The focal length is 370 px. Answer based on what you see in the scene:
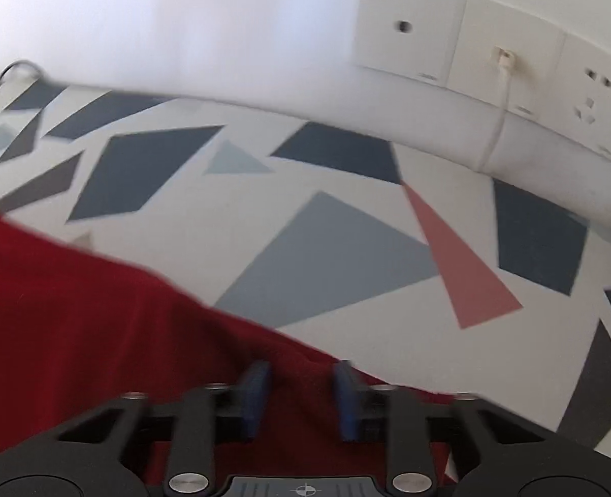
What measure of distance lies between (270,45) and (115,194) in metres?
0.195

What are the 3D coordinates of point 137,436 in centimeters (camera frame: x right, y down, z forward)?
(-3.7, 4.0, 6.7)

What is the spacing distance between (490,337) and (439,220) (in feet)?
0.315

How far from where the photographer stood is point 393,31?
0.863ft

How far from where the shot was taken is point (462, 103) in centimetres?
28.0

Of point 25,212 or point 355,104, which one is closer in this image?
point 25,212

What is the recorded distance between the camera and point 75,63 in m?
0.387

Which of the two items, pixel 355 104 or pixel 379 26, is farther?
pixel 355 104

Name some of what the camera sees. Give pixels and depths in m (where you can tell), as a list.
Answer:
- socket panel (491, 59): 0.244 m
- white cable (504, 86)

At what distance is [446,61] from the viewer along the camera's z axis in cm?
26.2

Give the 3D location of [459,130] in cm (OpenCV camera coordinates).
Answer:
(13.6, -10.5, 29.7)

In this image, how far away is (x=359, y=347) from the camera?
0.579 ft

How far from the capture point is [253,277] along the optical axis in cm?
20.6

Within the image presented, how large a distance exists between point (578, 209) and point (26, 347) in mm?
425

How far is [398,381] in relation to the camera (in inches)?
6.43

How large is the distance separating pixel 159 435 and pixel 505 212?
283 mm

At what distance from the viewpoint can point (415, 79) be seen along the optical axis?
0.932 feet
